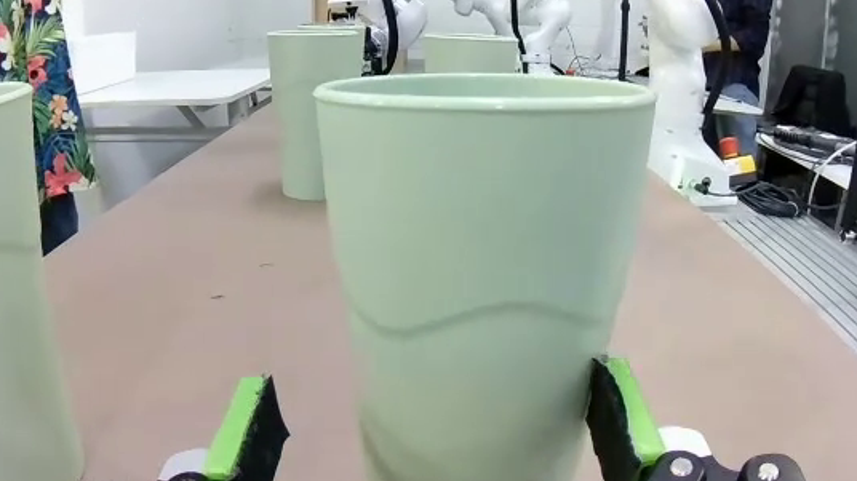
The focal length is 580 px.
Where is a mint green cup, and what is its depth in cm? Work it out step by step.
Position in the image: (464, 53)
Endpoints: (424, 53), (517, 53)
Apparent span = 517 - 424 = 93 px
Physical span ≈ 8.2 cm
Distance from the camera = focal length * physical span / apparent span = 580 * 8.2 / 93 = 51.1 cm
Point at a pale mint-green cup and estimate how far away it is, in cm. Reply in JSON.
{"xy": [486, 194], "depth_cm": 10.1}
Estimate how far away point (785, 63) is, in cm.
314.2
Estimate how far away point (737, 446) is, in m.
0.227
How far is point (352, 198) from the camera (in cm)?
11.6
